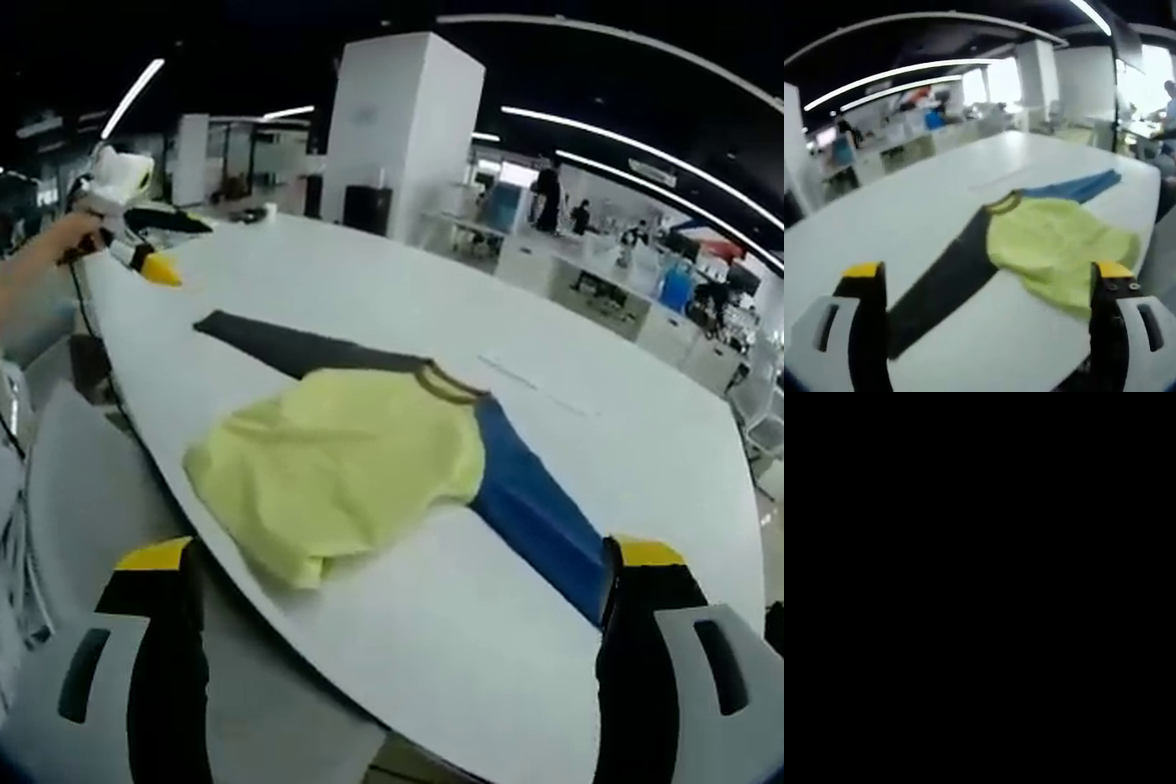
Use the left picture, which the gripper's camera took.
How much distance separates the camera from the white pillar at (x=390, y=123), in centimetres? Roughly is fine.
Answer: 231 centimetres.
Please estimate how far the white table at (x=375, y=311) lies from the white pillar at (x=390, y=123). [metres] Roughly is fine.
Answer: 2.61 metres.
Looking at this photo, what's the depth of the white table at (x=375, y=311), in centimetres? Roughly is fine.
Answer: 77 centimetres.
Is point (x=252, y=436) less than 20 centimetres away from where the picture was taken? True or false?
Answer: False.
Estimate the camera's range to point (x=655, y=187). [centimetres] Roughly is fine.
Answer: 389 centimetres.
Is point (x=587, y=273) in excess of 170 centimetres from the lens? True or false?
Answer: True.
